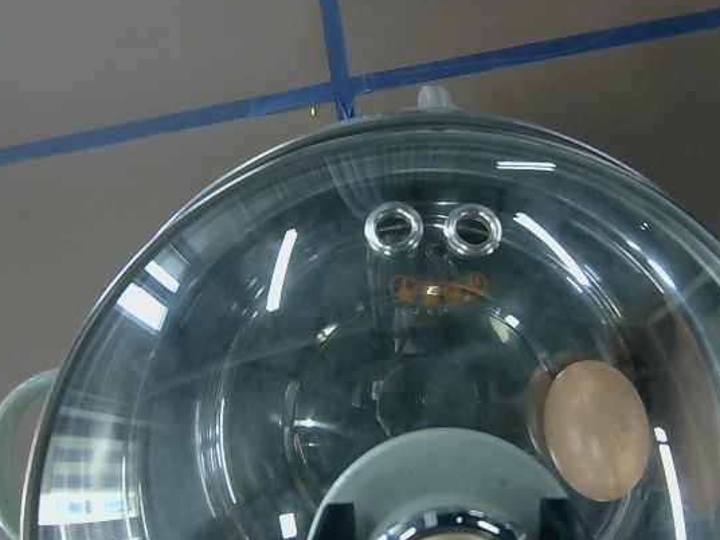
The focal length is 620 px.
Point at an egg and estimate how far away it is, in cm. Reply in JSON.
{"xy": [597, 423], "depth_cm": 24.5}
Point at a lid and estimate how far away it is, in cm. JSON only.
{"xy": [409, 272], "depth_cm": 25.7}
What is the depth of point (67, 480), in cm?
19.7
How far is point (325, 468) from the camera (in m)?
0.277
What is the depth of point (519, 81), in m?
0.331
